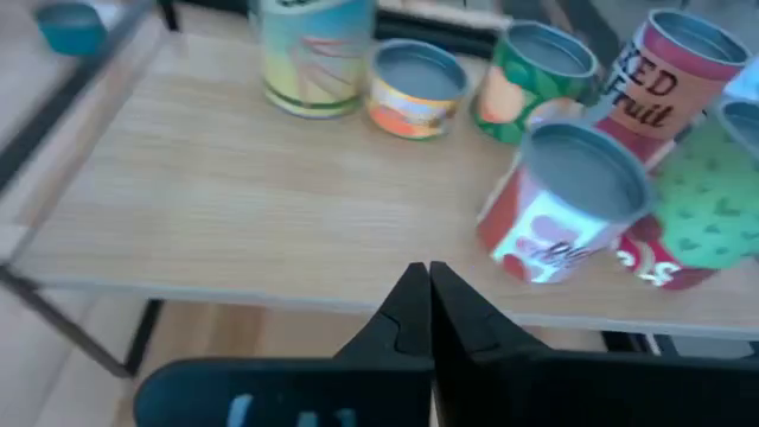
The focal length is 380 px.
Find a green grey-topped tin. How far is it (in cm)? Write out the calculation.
Pixel: (543, 64)
Endpoints: (512, 143), (558, 30)
Span in pixels = √((558 - 512)² + (143 - 30)²) = 122 px
Real span ≈ 8.4 cm
Depth = focal length · real span / span in pixels = 380 · 8.4 / 122 = 26.2 cm
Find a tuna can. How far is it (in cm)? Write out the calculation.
Pixel: (418, 88)
Endpoints: (371, 83), (460, 97)
Span in pixels = √((460 - 371)² + (97 - 83)²) = 90 px
Real span ≈ 5.8 cm
Depth = focal length · real span / span in pixels = 380 · 5.8 / 90 = 24.5 cm
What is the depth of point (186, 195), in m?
0.20
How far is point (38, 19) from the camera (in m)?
0.43
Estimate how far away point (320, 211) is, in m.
0.21
